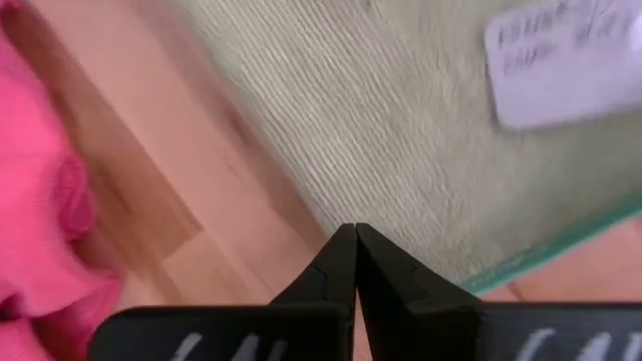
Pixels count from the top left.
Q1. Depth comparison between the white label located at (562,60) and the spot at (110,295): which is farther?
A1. the spot at (110,295)

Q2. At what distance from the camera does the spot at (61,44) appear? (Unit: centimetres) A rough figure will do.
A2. 14 cm

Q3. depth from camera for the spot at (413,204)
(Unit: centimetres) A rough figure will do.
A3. 12 cm

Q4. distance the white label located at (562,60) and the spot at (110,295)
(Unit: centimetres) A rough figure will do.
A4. 21 cm

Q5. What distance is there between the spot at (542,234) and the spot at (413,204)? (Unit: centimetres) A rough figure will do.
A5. 5 cm

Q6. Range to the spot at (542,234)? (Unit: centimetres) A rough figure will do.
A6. 12 cm

